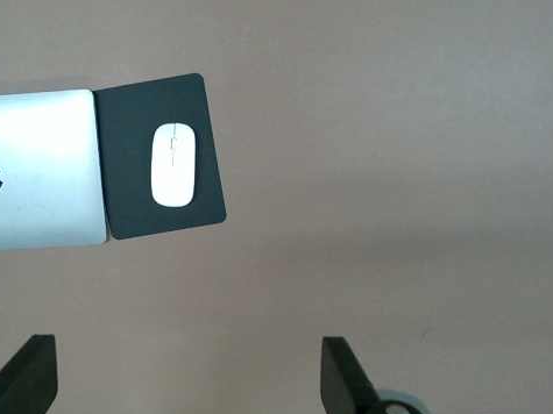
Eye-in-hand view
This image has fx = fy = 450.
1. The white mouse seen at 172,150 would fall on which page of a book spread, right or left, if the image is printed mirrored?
right
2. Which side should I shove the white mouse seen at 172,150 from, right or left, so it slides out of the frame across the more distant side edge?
left
